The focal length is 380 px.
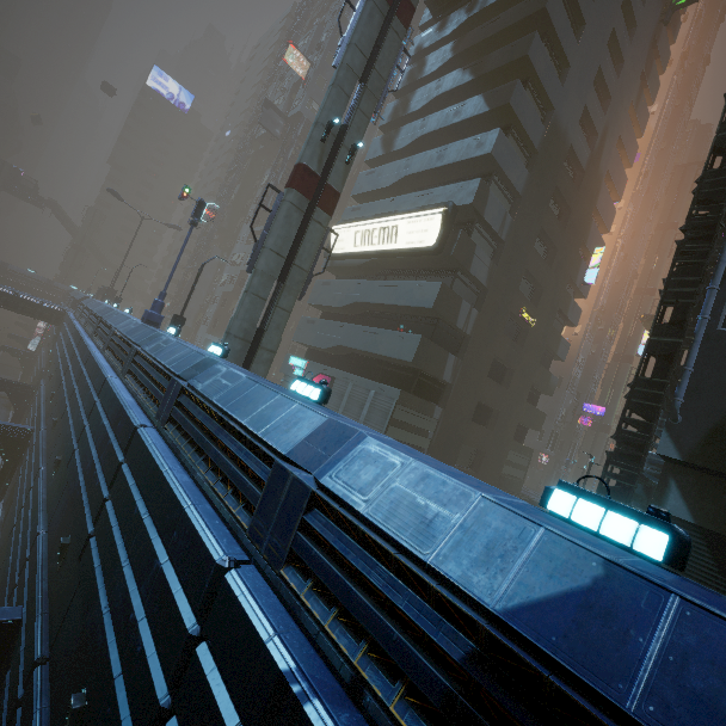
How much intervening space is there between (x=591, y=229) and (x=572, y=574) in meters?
33.4

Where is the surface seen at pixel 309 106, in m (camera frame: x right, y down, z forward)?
(-6.14, -29.37, 43.93)

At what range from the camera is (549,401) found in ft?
135

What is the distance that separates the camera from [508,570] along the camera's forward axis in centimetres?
327

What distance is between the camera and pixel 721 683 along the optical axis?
7.67ft

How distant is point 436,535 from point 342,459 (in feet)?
5.81

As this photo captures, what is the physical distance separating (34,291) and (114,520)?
245 feet

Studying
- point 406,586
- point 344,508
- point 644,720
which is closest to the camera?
point 644,720

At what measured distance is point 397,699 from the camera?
3282mm

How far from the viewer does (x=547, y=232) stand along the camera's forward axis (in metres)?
25.7

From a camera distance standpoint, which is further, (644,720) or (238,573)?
(238,573)

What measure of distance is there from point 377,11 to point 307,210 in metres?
8.78

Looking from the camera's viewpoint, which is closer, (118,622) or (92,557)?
(118,622)

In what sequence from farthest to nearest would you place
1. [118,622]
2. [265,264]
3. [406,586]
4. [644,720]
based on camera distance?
[265,264] → [118,622] → [406,586] → [644,720]

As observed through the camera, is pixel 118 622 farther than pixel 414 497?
Yes

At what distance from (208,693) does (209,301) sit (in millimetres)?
53263

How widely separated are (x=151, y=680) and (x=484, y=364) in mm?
21705

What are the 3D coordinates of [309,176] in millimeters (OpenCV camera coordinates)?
(-2108, -7352, 15058)

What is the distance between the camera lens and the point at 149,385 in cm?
1129

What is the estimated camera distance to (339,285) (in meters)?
26.4

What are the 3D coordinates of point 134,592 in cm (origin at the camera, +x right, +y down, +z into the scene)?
(-398, 400, 654)

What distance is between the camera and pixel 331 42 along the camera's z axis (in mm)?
44059

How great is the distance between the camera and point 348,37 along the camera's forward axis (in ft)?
50.6
